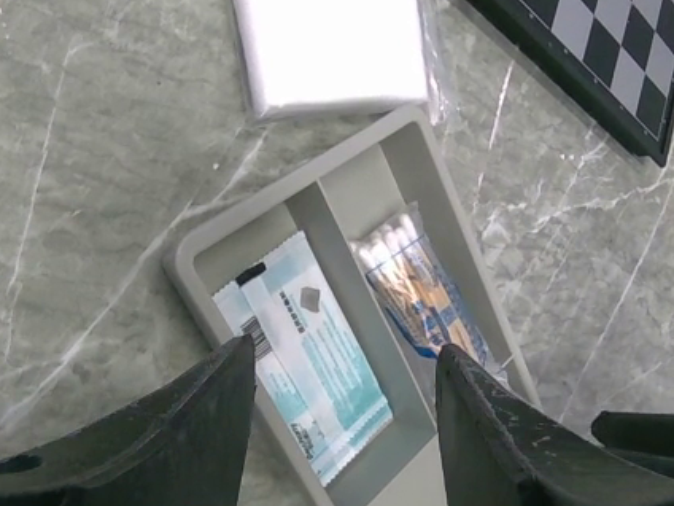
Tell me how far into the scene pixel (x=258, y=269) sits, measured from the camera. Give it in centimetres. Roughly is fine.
28 cm
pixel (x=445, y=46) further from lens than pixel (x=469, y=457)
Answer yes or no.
Yes
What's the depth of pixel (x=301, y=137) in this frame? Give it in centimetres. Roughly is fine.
30 cm
